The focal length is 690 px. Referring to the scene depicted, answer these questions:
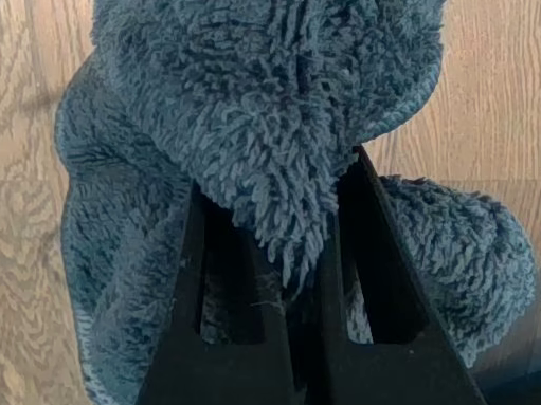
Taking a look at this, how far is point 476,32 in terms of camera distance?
1.560 feet

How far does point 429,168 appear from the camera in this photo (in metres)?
0.523

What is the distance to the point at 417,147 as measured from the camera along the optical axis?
513mm

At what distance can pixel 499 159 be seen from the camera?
520 millimetres

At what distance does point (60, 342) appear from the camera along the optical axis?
575 mm

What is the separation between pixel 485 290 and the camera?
0.120m

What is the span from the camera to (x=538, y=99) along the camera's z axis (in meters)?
0.501

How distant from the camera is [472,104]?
0.499 m

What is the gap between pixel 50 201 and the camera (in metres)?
0.515
